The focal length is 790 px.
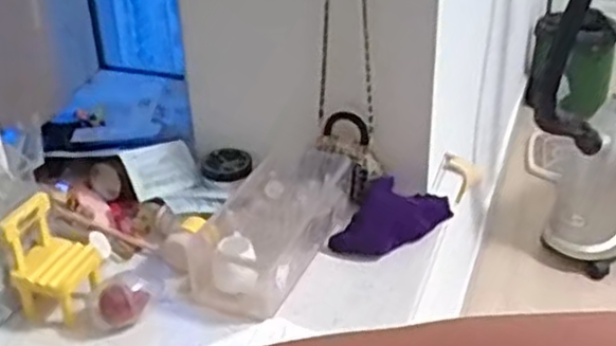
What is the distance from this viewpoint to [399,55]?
3.033ft

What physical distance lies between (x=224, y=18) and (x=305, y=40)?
152mm

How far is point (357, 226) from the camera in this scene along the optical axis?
35.20 inches

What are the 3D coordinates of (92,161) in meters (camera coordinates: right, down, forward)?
(-0.262, -0.014, 0.959)

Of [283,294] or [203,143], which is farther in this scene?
[203,143]

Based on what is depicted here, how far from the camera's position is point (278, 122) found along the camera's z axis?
3.172ft

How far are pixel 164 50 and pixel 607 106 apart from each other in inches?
37.76

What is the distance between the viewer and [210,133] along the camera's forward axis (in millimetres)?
1089

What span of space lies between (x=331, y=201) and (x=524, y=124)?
5.229 feet

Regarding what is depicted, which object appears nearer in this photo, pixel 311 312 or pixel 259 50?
pixel 311 312

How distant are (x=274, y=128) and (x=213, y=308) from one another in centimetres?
26.5

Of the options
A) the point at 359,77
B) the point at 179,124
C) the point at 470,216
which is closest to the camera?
the point at 359,77

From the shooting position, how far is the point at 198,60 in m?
1.07

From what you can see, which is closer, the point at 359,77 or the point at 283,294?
the point at 283,294

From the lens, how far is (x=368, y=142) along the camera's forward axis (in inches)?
37.59

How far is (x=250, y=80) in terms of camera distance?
1.01 m

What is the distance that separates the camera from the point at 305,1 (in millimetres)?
894

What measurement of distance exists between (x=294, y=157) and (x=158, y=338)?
0.30 metres

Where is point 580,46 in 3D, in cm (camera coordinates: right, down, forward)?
(91.7, -42.7, 263.1)

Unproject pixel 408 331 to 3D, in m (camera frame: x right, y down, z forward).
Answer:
(0.040, 0.063, 0.311)

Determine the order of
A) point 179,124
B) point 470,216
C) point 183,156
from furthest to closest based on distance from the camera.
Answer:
point 470,216 > point 179,124 > point 183,156

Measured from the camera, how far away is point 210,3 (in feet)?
3.39

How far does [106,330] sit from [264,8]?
0.42 meters
